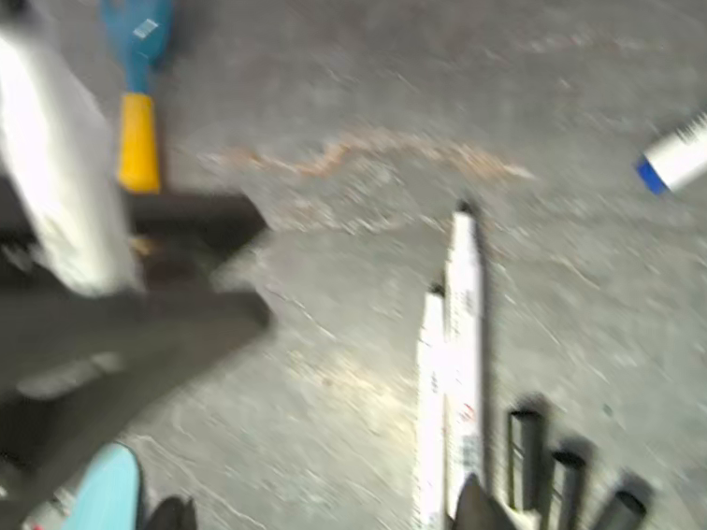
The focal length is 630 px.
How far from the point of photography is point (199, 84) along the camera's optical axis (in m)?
0.357

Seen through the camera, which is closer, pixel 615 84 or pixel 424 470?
pixel 615 84

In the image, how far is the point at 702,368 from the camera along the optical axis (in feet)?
0.765

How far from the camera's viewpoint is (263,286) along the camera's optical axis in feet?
1.107

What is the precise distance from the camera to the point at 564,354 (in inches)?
10.15

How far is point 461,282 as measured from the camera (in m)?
0.265

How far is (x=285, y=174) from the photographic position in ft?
1.070

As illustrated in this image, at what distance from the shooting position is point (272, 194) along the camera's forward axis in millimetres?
331

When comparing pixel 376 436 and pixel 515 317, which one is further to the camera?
pixel 376 436

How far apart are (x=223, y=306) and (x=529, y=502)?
186mm

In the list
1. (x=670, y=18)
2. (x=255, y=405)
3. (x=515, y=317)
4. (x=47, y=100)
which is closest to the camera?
(x=47, y=100)

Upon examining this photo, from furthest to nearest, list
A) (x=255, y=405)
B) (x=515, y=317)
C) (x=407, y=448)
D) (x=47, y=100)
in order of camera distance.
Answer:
(x=255, y=405)
(x=407, y=448)
(x=515, y=317)
(x=47, y=100)

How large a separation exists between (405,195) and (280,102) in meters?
0.089

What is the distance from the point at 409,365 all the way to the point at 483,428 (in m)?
0.040

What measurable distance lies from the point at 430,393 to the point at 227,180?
0.515ft

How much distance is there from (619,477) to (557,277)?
7.1 cm

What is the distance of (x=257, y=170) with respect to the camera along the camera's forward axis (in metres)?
0.336

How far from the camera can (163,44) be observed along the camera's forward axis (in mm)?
353

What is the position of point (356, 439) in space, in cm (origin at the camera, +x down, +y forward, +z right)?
(7.5, 31.1, 0.1)

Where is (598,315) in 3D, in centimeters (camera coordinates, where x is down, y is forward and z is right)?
(1.6, 25.0, 9.3)

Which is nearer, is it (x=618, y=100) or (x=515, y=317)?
(x=618, y=100)

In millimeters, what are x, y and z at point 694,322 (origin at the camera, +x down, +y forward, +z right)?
(18, 233, 120)

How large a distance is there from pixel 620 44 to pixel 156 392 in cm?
20.6
